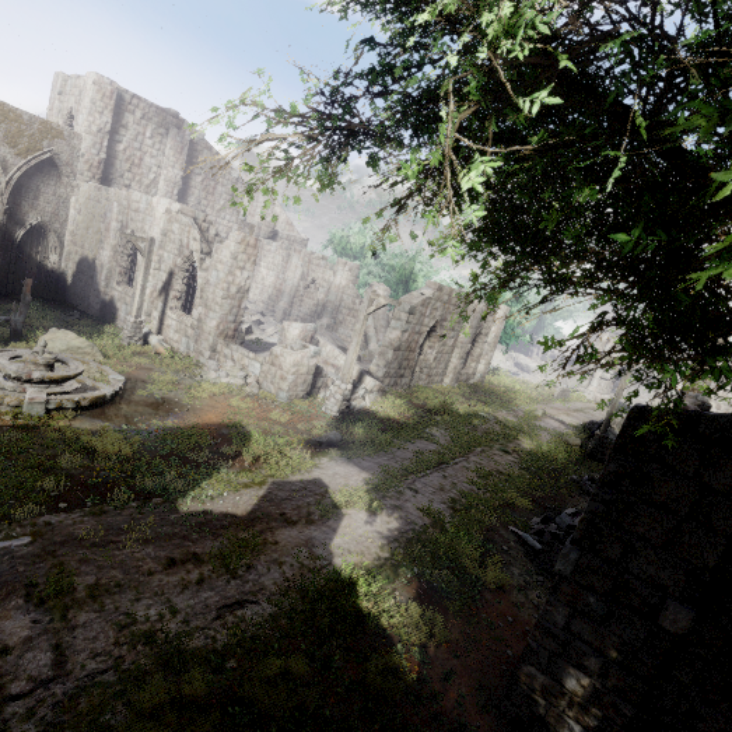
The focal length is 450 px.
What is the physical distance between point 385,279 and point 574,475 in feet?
94.8

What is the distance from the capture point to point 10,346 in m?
14.9

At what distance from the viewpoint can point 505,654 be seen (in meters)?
7.44

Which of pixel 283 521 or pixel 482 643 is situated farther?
pixel 283 521

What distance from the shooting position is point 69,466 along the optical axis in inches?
347

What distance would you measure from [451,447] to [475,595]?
7.95 m

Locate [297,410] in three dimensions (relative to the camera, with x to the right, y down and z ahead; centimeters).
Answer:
(-246, 161, 1588)

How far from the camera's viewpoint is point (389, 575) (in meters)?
8.42

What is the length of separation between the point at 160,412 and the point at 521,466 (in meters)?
12.5

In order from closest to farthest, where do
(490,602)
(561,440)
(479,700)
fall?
(479,700) < (490,602) < (561,440)

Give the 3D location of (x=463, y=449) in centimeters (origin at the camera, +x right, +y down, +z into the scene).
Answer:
(361, 312, 1674)

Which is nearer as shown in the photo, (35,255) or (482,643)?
(482,643)

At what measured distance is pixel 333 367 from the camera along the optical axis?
72.0 feet

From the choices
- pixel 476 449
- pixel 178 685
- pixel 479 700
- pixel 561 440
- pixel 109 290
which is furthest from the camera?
pixel 109 290

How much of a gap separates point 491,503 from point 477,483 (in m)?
1.03

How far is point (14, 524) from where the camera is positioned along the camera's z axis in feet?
22.9

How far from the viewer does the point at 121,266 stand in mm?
23727

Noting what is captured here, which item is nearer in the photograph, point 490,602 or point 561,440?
point 490,602

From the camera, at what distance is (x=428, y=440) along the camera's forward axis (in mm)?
16536

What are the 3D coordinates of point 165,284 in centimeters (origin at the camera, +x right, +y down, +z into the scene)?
(-960, -387, 2111)

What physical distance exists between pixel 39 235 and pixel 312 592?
92.3 ft

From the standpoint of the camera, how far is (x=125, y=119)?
26945mm

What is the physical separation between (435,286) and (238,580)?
18.8 m
